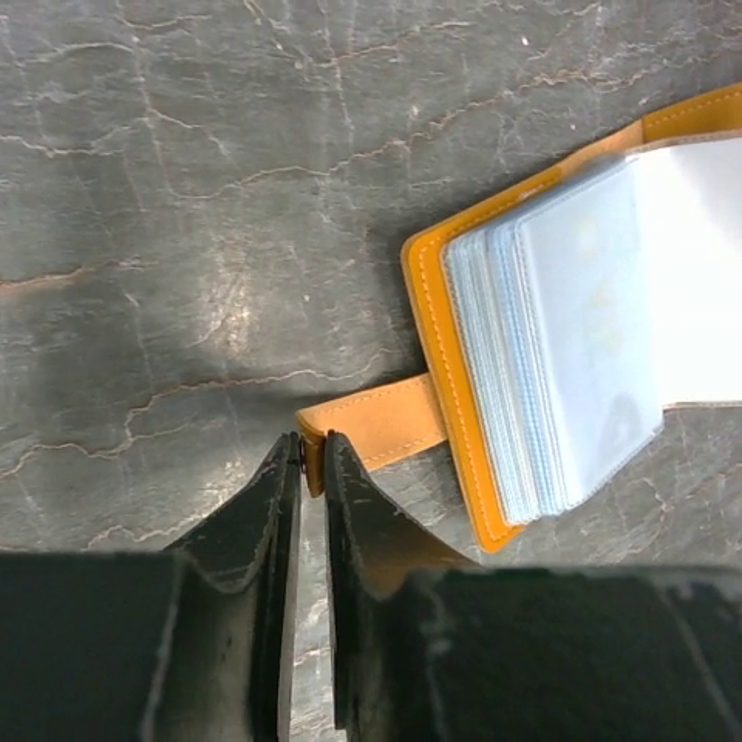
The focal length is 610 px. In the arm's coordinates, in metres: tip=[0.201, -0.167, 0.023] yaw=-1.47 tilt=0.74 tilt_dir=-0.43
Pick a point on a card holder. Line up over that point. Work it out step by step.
Card holder: pixel (394, 421)
Spot straight below the gripper: (300, 443)
Gap right in the image ~ 0.030 m
Gap up in the image ~ 0.000 m
Image right, in the arm's axes = (cos(yaw), sin(yaw)) = (cos(-1.47), sin(-1.47)) = (0.101, -0.995)
Image up, in the arm's axes = (-sin(yaw), cos(yaw)) = (0.995, 0.101)
Move = gap right * image right + gap up * image up = 0.030 * (0.101, -0.995) + 0.000 * (0.995, 0.101) = (0.003, -0.030) m
Target = tip + move = (0.201, -0.167) + (0.003, -0.030) = (0.204, -0.197) m
Length of the move = sqrt(0.003**2 + (-0.030)**2) = 0.030 m
Lined up to begin with (within 0.02 m)? 0.030 >= 0.02, so no
